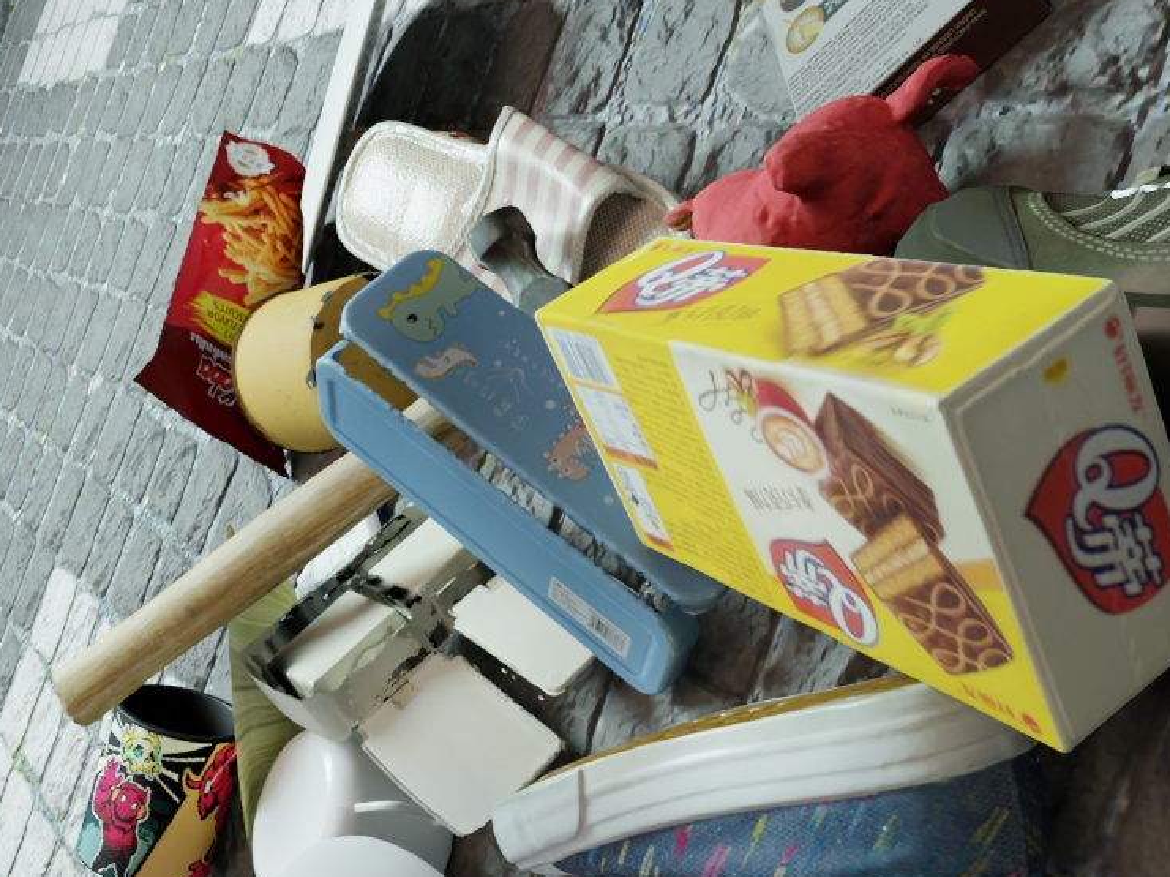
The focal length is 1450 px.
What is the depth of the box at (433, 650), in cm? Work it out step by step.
Edges: (322, 581), (548, 769)
Real span: about 13.9 cm
Span in pixels = sqrt((548 - 322)^2 + (769 - 581)^2) = 294 px
Depth = focal length * real span / span in pixels = 1450 * 13.9 / 294 = 68.6 cm
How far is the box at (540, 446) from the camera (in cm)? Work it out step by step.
Edges: (344, 306), (708, 609)
Real span: about 20.4 cm
Span in pixels = sqrt((708 - 344)^2 + (609 - 306)^2) = 474 px
Depth = focal length * real span / span in pixels = 1450 * 20.4 / 474 = 62.4 cm
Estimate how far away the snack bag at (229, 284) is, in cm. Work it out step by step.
Edges: (236, 134), (212, 436)
Real span: about 20.5 cm
Span in pixels = sqrt((236 - 212)^2 + (436 - 134)^2) = 303 px
Depth = focal length * real span / span in pixels = 1450 * 20.5 / 303 = 98.1 cm
